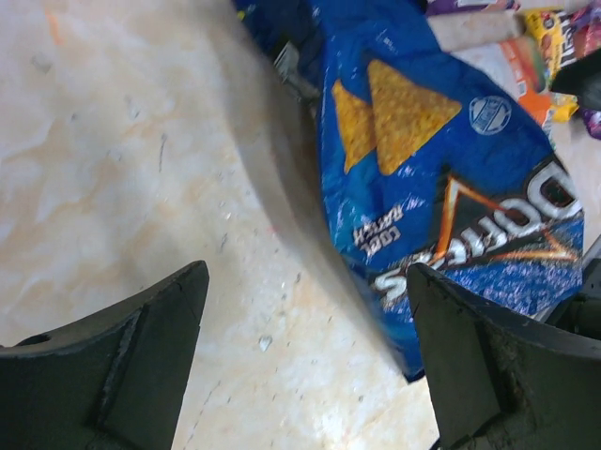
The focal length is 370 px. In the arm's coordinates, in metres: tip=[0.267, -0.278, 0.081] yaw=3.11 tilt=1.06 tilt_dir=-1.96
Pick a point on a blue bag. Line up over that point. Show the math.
Blue bag: pixel (481, 206)
Where the gripper would land: (245, 268)
Error right in the image ≈ 0.120 m
Error up in the image ≈ 0.035 m
Image right, in the arm's axes = (cos(yaw), sin(yaw)) = (cos(3.11), sin(3.11)) = (-1.000, 0.032)
Image up, in the arm's axes = (-sin(yaw), cos(yaw)) = (-0.032, -1.000)
Move = error right * image right + error up * image up = 0.120 * (-1.000, 0.032) + 0.035 * (-0.032, -1.000) = (-0.121, -0.031) m
Goal = tip + move = (0.267, -0.278) + (-0.121, -0.031) = (0.146, -0.309) m
Distance to move = sqrt((-0.121)^2 + (-0.031)^2) = 0.125 m
Lined up to begin with (within 0.02 m)? 0.125 >= 0.02, so no
